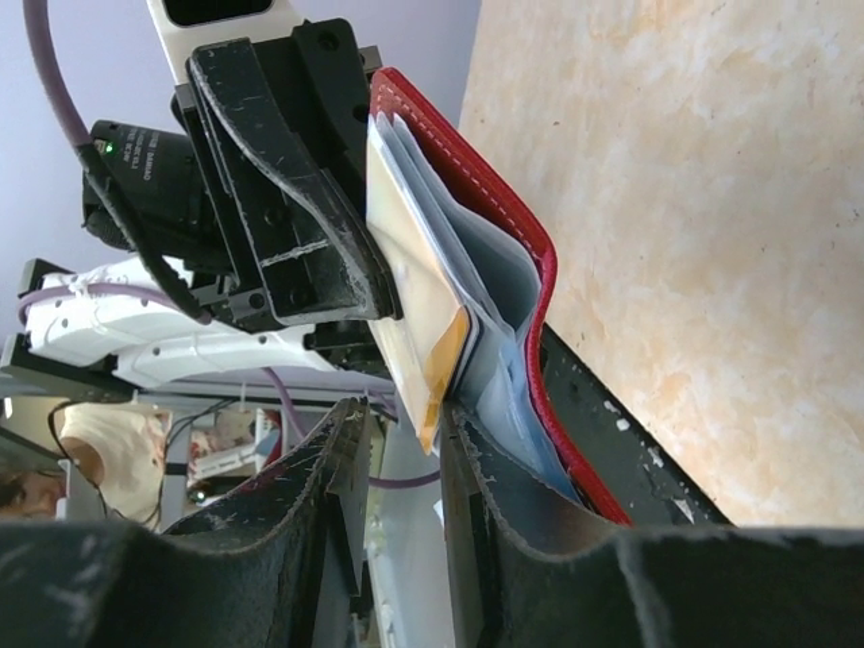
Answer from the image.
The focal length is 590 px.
Query: how far is the hand from the red card holder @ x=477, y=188 at the finger tips
Tell me briefly.
Result: Approximately 2.3 inches.
